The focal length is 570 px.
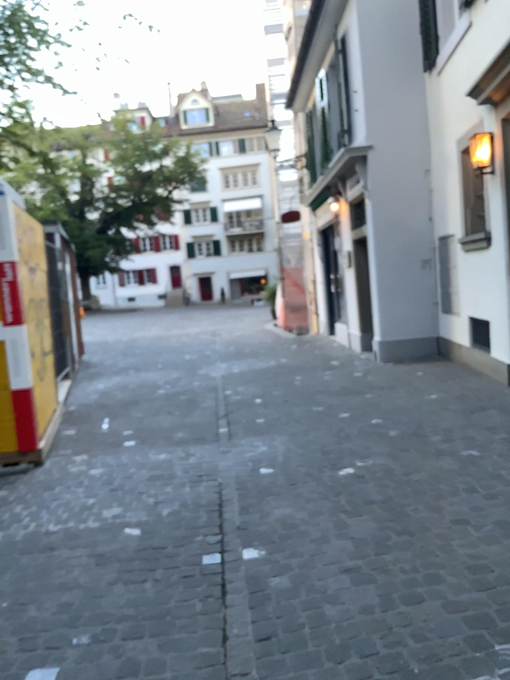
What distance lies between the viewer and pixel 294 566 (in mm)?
2600

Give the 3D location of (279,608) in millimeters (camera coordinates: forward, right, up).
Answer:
(2297, 100, -1104)

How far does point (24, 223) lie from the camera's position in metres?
4.73

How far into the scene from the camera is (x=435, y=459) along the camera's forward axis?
368 centimetres

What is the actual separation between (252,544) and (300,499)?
572 mm

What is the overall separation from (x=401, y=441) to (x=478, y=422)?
2.20 feet

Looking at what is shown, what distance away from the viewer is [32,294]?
4820 mm

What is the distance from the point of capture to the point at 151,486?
3.86 m

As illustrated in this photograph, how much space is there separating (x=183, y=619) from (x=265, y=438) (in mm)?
2563

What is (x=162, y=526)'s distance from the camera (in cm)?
320

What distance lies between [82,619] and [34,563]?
0.66m

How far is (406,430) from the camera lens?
4348mm

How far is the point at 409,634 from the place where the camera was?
2.01m

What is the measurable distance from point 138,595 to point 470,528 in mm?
1552

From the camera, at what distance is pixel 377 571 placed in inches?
96.3

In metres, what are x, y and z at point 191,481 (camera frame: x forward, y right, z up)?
(3.91, -0.43, -1.01)

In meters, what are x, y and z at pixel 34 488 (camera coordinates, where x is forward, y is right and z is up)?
(3.97, -1.52, -1.08)
